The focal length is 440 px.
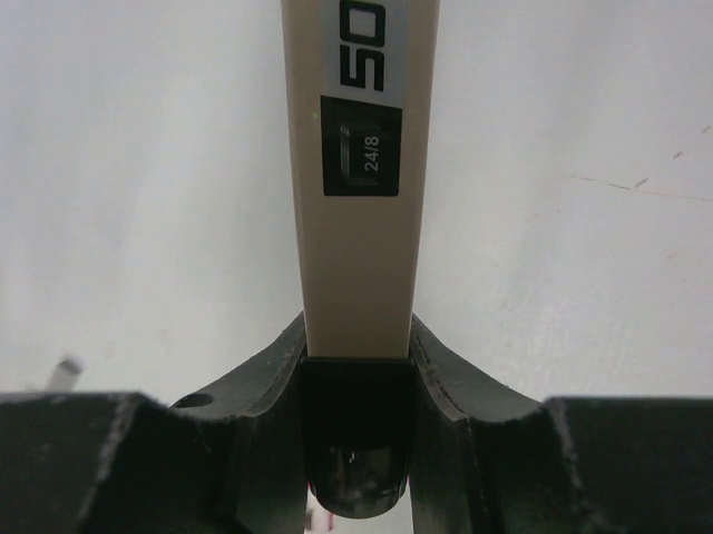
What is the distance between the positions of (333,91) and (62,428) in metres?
0.067

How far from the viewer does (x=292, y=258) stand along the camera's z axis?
0.774ft

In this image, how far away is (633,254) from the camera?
205 mm

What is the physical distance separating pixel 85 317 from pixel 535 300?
0.852 feet

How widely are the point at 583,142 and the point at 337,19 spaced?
172 mm

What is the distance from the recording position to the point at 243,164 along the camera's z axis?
0.772ft

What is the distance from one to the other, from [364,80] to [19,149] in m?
0.278

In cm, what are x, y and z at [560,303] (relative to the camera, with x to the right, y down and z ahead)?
(9.8, 1.6, 21.3)

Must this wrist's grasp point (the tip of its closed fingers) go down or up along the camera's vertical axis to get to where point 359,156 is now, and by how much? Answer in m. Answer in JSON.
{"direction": "up", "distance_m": 0.039}

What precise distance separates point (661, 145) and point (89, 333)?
1.071 ft

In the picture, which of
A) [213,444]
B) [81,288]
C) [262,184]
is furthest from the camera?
[81,288]

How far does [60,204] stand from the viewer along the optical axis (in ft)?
0.847

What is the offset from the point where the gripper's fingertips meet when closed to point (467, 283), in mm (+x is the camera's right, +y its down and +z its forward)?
(55, -10, 71)

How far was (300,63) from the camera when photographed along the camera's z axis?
77mm

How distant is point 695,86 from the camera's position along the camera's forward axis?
19.4cm

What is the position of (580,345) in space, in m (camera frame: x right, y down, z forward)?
(0.108, 0.037, 0.214)

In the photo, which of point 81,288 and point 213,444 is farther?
point 81,288

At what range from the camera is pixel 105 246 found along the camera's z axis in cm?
25.6

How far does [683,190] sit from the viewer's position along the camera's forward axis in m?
0.199

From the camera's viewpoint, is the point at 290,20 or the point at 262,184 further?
the point at 262,184

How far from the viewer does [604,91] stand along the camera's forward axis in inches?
7.90

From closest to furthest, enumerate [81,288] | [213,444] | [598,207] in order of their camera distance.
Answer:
[213,444] → [598,207] → [81,288]

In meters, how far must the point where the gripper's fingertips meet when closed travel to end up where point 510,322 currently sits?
0.103

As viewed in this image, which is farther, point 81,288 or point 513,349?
point 81,288

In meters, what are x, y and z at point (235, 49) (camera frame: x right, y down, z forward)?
(-0.067, -0.118, 0.230)

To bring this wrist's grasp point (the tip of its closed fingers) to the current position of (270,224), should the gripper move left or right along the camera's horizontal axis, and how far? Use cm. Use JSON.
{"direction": "left", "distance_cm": 4.8}
